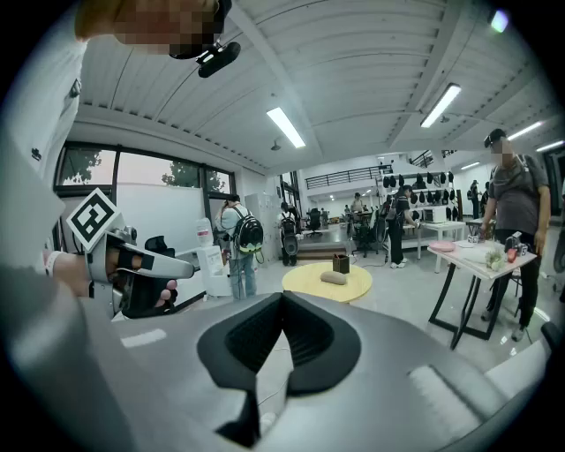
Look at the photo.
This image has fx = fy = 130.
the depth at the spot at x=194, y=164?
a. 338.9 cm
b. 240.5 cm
b

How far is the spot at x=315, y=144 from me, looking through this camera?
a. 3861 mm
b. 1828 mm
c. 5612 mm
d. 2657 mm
d

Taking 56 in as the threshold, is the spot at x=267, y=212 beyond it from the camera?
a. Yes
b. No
a

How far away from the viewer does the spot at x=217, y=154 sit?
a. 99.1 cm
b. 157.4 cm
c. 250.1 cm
c

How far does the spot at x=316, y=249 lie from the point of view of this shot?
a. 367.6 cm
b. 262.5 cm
a

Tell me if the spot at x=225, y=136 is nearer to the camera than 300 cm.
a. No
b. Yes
b

